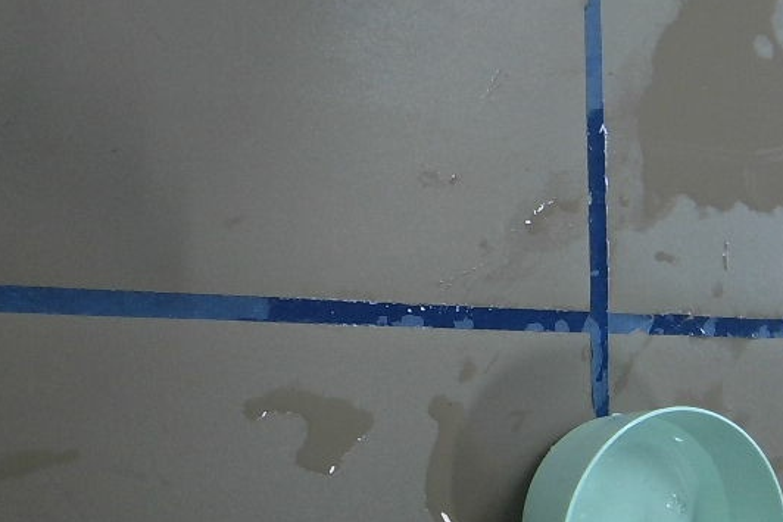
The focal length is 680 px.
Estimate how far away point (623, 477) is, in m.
0.31
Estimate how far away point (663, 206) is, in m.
0.35
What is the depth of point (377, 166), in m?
0.30
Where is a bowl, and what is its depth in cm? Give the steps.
Pixel: (661, 491)
Endpoints: (530, 489), (779, 489)
Apparent span = 779 − 530 = 249 px
Real span ≈ 10.9 cm
Distance = focal length × real span ÷ apparent span = 680 × 10.9 ÷ 249 = 29.8 cm
